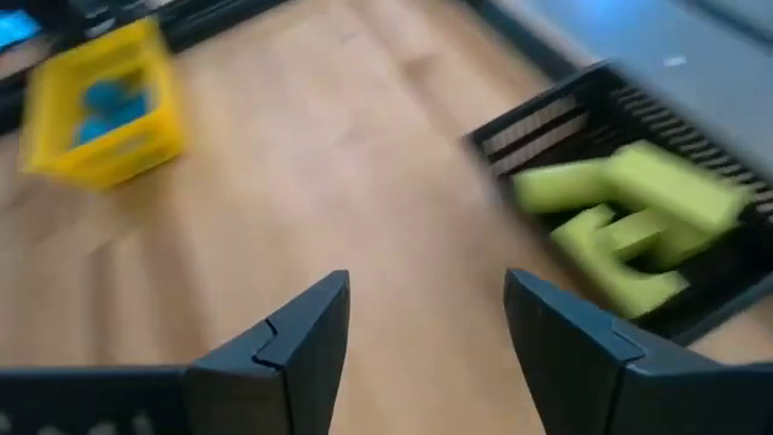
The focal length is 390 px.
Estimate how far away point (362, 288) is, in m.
0.268
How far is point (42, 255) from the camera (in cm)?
33.5
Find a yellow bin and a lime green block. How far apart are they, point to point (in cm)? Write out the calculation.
Yellow bin: pixel (125, 56), depth ≈ 41.0 cm
Lime green block: pixel (557, 187), depth ≈ 24.5 cm
Offset across the image ≈ 41.5 cm
Depth offset = 41.0 - 24.5 = 16.5 cm
Straight-line distance = √(offset across the image² + depth offset²) = √(41.5² + 16.5²) = 44.7 cm
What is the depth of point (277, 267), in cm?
28.7
